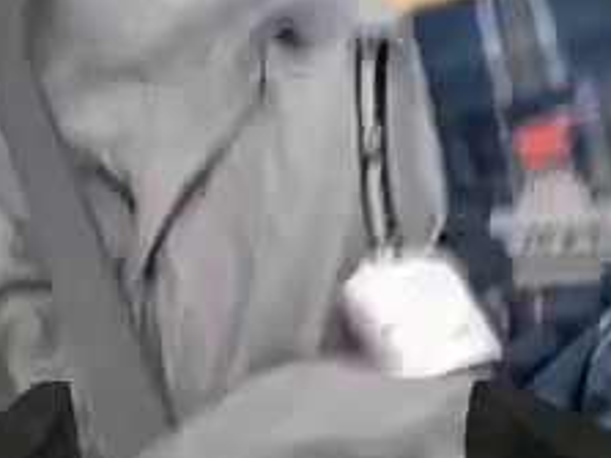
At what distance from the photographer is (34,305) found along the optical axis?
28.9 centimetres

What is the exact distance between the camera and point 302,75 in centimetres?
31.9

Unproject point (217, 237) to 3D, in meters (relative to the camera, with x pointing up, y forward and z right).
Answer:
(-0.003, 0.294, -0.030)

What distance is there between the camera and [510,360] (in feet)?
0.885

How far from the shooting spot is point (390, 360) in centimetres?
25.7

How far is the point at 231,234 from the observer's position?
0.965 feet

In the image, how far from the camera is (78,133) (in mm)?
325

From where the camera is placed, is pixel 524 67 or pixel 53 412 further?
pixel 524 67

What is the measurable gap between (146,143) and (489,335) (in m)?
0.138

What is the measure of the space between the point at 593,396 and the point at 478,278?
0.062m

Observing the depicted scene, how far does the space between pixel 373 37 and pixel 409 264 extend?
87 mm

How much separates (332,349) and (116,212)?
98 millimetres

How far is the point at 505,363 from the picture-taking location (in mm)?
269

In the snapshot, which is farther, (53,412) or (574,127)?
(574,127)

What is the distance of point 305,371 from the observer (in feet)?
0.802

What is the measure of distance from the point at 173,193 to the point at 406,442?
0.132m

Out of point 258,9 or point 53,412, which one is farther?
point 258,9

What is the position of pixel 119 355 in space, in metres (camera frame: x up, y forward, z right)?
(-0.040, 0.273, -0.059)

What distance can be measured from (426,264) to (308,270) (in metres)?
0.036

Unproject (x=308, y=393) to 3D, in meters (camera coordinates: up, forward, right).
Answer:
(-0.044, 0.238, 0.000)

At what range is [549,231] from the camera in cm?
31.0
